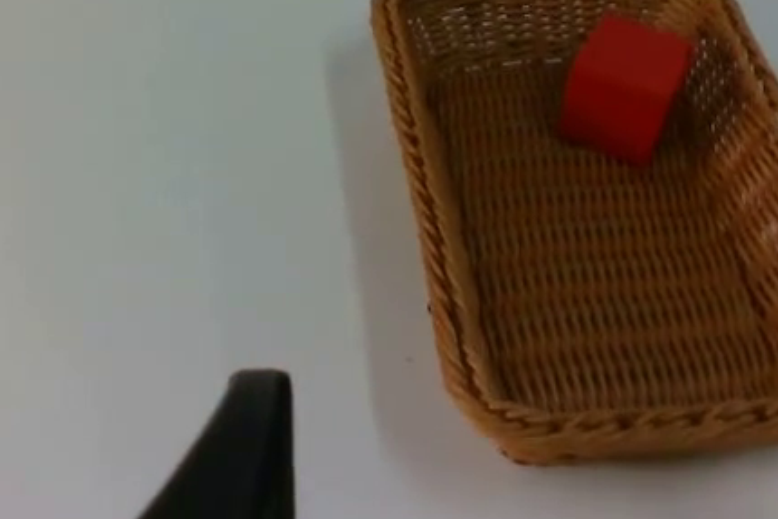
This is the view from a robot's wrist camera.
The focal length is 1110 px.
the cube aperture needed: 5 centimeters
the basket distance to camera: 52 centimeters
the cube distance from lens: 54 centimeters
